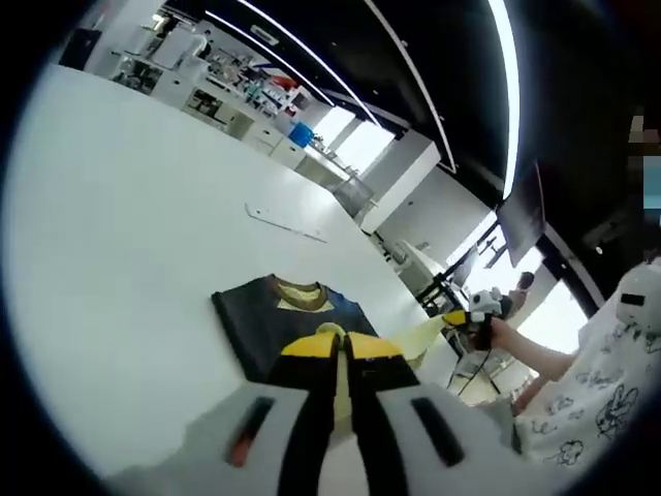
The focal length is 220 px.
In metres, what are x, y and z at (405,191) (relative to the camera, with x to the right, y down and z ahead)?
(1.506, -1.144, 4.772)

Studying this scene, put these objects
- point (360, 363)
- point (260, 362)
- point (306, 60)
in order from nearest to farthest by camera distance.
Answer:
point (360, 363) < point (260, 362) < point (306, 60)

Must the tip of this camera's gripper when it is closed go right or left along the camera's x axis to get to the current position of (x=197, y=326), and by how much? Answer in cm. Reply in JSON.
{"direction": "left", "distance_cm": 16.1}

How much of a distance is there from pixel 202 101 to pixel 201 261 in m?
4.859

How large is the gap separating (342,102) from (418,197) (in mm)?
4065

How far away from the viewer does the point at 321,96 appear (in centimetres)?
590.1

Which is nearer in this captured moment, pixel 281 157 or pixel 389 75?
pixel 281 157

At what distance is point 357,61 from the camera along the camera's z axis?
3261mm

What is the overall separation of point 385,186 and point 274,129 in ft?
9.701

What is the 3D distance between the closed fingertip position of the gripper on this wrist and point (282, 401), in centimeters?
7.2

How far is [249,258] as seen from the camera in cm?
36.2

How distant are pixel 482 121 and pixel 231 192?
3558 millimetres

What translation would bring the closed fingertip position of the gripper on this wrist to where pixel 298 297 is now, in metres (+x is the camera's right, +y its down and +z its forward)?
(-0.071, 0.049, 0.251)

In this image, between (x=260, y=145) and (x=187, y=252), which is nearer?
(x=187, y=252)

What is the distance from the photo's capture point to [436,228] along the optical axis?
4.903 metres

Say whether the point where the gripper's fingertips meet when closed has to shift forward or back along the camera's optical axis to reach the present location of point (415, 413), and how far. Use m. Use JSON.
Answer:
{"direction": "back", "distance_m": 0.079}

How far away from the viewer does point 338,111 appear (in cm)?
635.3

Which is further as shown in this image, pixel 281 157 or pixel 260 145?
pixel 281 157

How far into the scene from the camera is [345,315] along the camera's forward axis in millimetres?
429

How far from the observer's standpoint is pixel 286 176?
0.962 m

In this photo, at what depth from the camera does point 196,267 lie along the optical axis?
25.8 centimetres

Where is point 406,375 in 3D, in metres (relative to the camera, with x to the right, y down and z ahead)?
(0.025, 0.050, 0.067)

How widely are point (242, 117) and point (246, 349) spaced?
282.9cm

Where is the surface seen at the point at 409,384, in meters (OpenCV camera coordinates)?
(0.024, 0.050, 0.061)

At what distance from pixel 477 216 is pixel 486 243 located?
3.274m

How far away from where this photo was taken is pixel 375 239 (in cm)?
527.1

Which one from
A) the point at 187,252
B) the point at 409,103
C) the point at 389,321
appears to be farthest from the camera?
the point at 409,103
